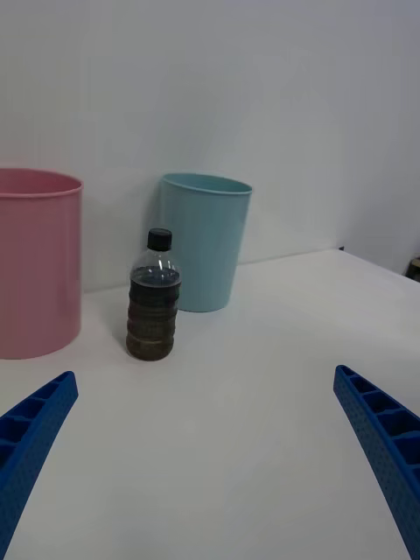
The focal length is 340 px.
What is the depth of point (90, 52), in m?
0.476
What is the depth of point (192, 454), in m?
0.353
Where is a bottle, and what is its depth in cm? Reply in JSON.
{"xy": [155, 283], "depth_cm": 43.8}
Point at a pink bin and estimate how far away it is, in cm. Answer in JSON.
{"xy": [39, 224], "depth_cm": 39.1}
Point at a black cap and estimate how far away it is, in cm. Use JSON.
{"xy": [157, 238], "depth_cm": 42.9}
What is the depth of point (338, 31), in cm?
70.9
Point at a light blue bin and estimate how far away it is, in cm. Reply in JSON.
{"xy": [206, 224], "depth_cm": 55.8}
